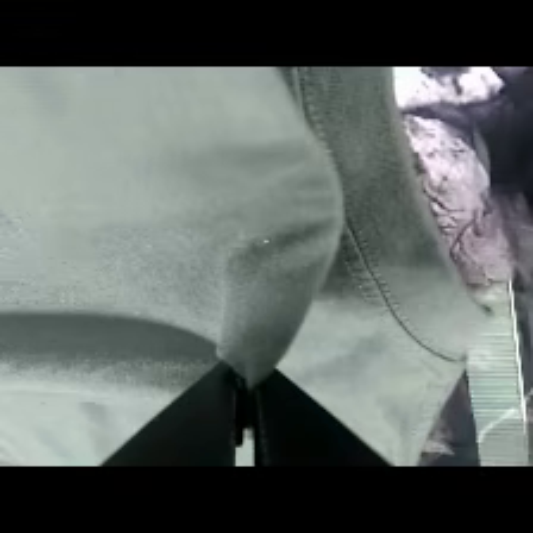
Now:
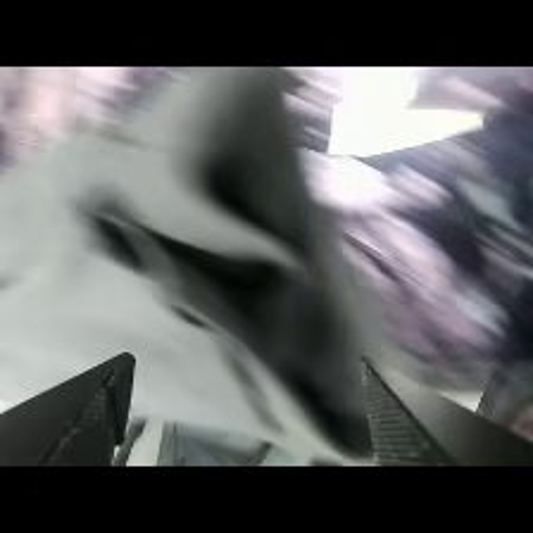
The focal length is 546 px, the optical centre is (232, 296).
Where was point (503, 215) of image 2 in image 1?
out of view
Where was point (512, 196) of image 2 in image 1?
out of view
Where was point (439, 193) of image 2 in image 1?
out of view
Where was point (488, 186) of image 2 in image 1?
out of view
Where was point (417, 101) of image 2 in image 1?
out of view
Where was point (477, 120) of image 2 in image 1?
out of view
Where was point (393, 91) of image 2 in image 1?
out of view
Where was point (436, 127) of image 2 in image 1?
out of view
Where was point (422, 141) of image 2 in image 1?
out of view
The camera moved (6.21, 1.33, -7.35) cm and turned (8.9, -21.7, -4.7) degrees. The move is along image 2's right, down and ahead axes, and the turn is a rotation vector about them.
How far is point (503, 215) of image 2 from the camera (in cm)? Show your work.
Same point in image 1: out of view, so can't triangulate
Depth ~ 18.8 cm
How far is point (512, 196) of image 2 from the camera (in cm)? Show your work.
Same point in image 1: out of view, so can't triangulate
Depth ~ 18.3 cm
